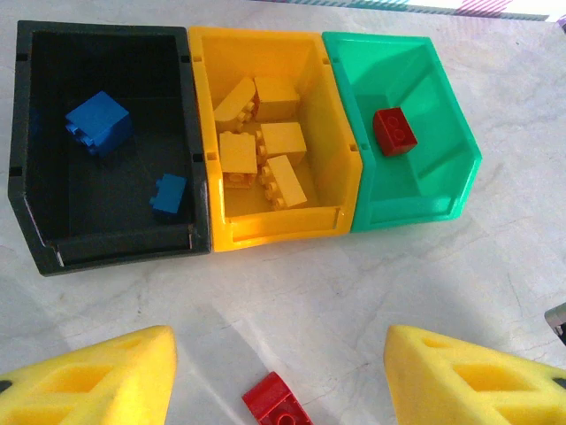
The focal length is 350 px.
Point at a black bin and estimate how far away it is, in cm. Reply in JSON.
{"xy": [106, 239], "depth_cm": 24.7}
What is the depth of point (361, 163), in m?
0.28
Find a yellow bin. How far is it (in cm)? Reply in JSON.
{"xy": [274, 226], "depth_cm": 28.2}
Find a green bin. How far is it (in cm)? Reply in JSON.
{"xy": [416, 199], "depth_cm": 31.8}
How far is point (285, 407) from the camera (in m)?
0.26
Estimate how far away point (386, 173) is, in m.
0.37
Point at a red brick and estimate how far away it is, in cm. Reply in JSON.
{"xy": [277, 403], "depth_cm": 25.2}
